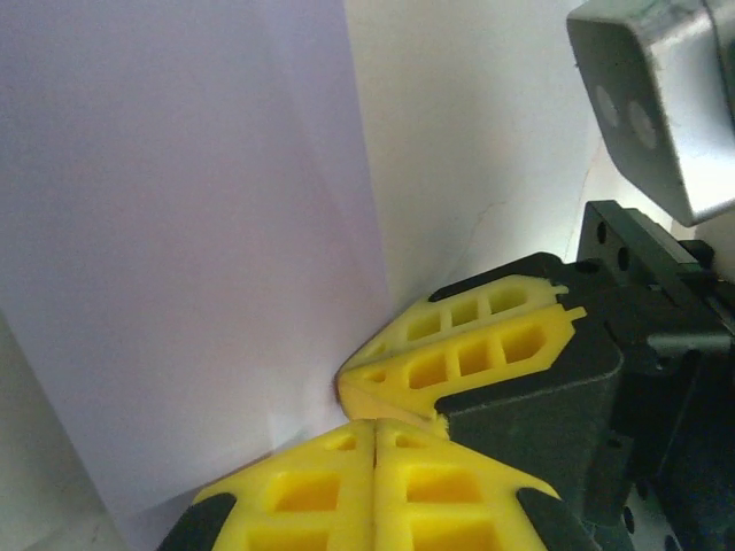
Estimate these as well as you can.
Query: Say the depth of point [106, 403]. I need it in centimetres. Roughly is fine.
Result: That's 8 centimetres.
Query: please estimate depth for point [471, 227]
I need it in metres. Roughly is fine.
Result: Depth: 0.17 metres.
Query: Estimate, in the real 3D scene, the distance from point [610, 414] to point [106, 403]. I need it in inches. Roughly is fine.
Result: ~4 inches
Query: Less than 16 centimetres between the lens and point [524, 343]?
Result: yes
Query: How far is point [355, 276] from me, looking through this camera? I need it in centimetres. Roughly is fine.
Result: Around 13 centimetres.
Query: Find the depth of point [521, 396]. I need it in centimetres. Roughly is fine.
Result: Point [521, 396] sits about 9 centimetres away.
